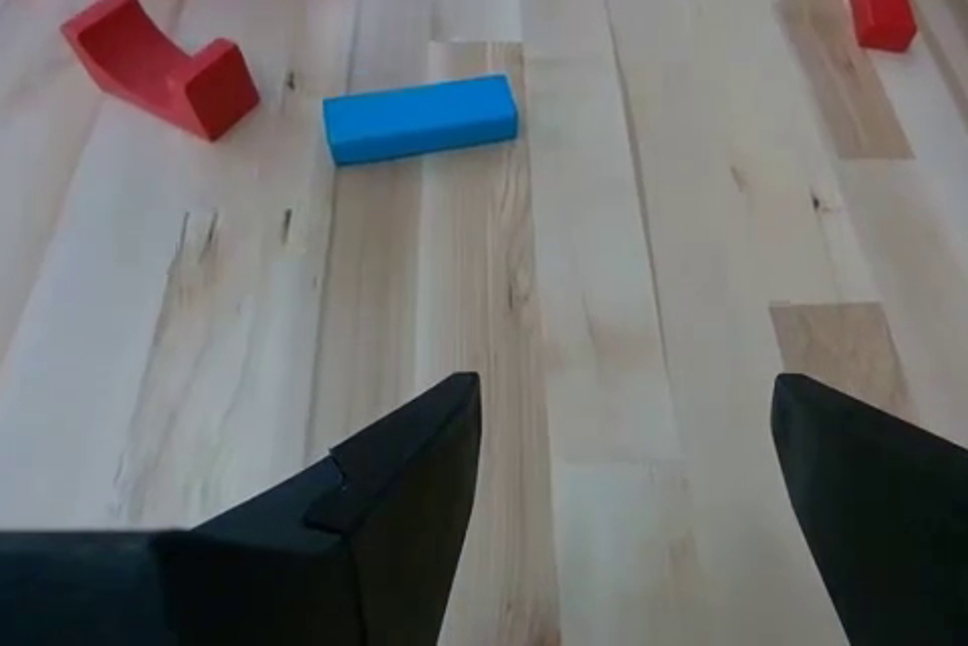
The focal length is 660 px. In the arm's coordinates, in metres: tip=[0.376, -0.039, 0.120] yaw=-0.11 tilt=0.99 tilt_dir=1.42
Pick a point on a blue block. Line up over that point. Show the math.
Blue block: at (388, 124)
Spot straight below the gripper: (585, 566)
Gap right in the picture ≈ -0.079 m
Gap up in the picture ≈ 0.156 m
Picture right, in the arm's axes = (cos(yaw), sin(yaw)) = (cos(-0.11), sin(-0.11)) = (0.994, -0.110)
Picture up, in the arm's axes = (-sin(yaw), cos(yaw)) = (0.110, 0.994)
Move = gap right · picture right + gap up · picture up = -0.079 · (0.994, -0.110) + 0.156 · (0.110, 0.994) = (-0.061, 0.164) m
Target = tip + move = (0.376, -0.039) + (-0.061, 0.164) = (0.315, 0.125) m
Distance to move = √((-0.061)² + 0.164²) = 0.175 m
Lined up to begin with (within 0.02 m)? 0.175 ≥ 0.02, so no
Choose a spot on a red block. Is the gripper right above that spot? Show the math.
Red block: at (194, 89)
Spot straight below the gripper: (585, 566)
Gap right in the picture ≈ -0.149 m
Gap up in the picture ≈ 0.157 m
Picture right, in the arm's axes = (cos(yaw), sin(yaw)) = (cos(-0.11), sin(-0.11)) = (0.994, -0.110)
Picture up, in the arm's axes = (-sin(yaw), cos(yaw)) = (0.110, 0.994)
Move = gap right · picture right + gap up · picture up = -0.149 · (0.994, -0.110) + 0.157 · (0.110, 0.994) = (-0.131, 0.172) m
Target = tip + move = (0.376, -0.039) + (-0.131, 0.172) = (0.245, 0.133) m
Distance to move = √((-0.131)² + 0.172²) = 0.216 m
Lined up (within 0.02 m)? 0.216 ≥ 0.02, so no
